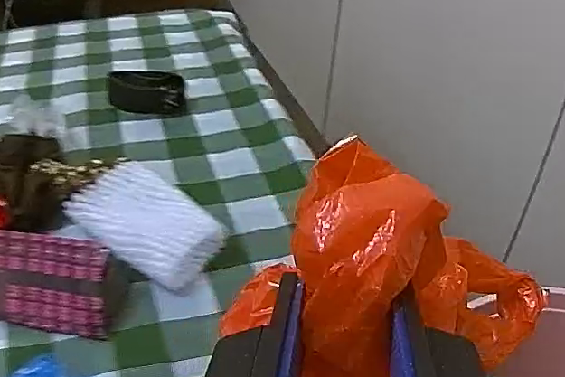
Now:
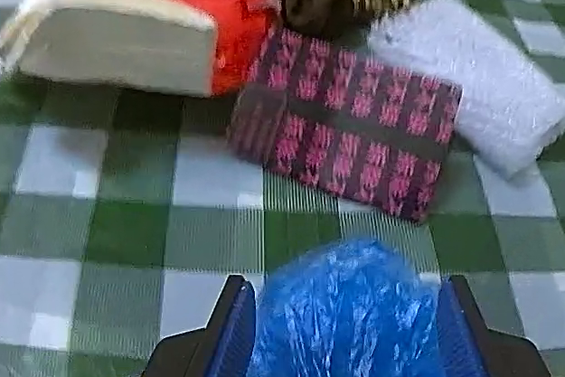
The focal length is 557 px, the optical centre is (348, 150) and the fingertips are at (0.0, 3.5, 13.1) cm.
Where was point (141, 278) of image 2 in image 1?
out of view
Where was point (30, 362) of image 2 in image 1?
out of view
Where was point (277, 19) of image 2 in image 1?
[6, 212]
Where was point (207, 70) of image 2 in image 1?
out of view
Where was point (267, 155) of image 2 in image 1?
[2, 312]
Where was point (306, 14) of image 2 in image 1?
[23, 204]
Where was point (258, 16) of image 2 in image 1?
out of view
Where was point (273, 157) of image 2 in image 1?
[6, 313]
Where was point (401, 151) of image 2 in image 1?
[76, 293]
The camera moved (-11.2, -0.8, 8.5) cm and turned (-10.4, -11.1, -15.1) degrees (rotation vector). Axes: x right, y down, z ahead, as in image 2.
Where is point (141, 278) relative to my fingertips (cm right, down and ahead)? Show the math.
Same point in image 1: out of view, so can't triangulate
Depth by eye ≈ 16.4 cm
Right of the camera ≈ -6.5 cm
Down from the camera ≈ 4.0 cm
From the fingertips = (right, down, depth) − fingertips = (-6.5, 4.0, 16.4) − (0.0, 3.5, 13.1) = (-6.5, 0.5, 3.3) cm
Between the fingers? no
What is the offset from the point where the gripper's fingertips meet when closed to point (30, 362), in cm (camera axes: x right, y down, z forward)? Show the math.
Same point in image 1: out of view, so can't triangulate
Depth by eye ≈ 13.6 cm
Right of the camera ≈ -9.4 cm
Down from the camera ≈ 6.2 cm
From the fingertips = (right, down, depth) − fingertips = (-9.4, 6.2, 13.6) − (0.0, 3.5, 13.1) = (-9.4, 2.7, 0.5) cm
Between the fingers? no
